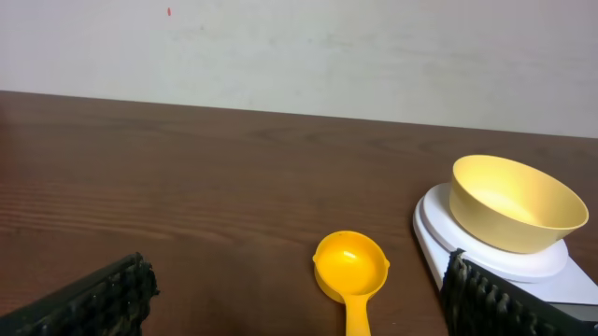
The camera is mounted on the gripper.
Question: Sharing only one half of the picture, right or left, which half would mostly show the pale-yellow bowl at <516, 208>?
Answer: Right

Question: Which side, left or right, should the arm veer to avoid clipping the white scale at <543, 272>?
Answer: Left

